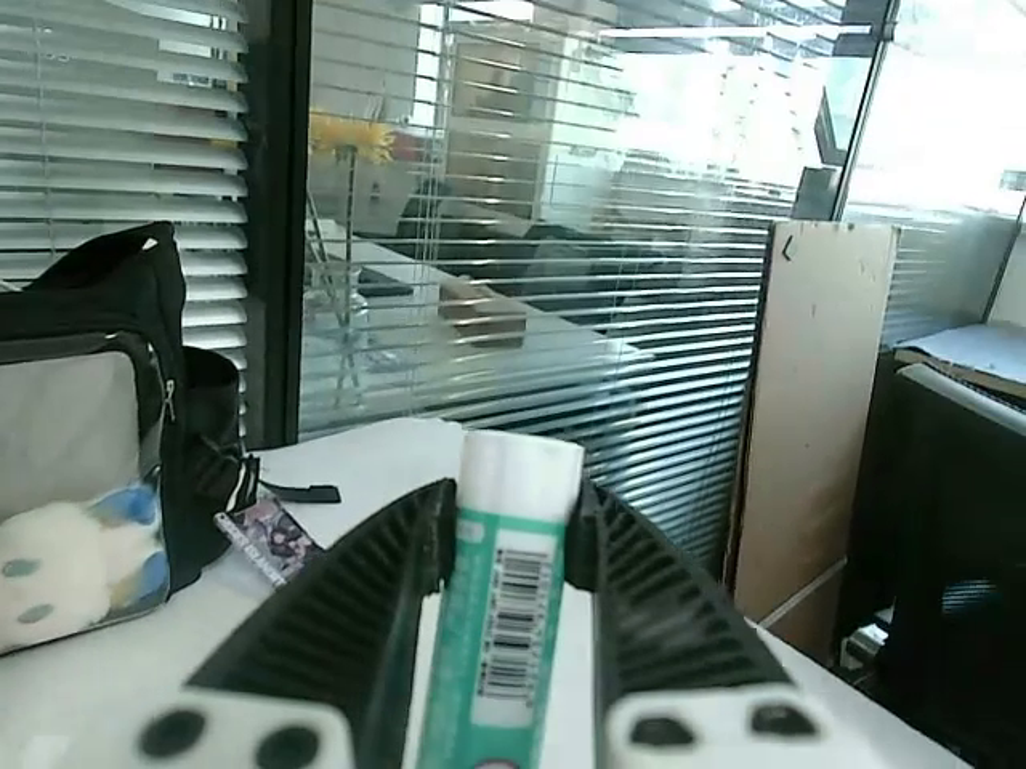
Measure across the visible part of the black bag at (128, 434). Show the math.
Real span: about 24.0 cm
Endpoints: (128, 231), (128, 616)
Apparent span = 616 - 231 = 385 px
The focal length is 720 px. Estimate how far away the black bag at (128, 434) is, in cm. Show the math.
Depth = focal length * real span / apparent span = 720 * 24.0 / 385 = 44.9 cm
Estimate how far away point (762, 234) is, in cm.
108.2
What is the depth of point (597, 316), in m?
0.941
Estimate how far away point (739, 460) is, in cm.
105.1
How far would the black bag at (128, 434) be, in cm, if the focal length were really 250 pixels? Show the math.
Depth = focal length * real span / apparent span = 250 * 24.0 / 385 = 15.6 cm
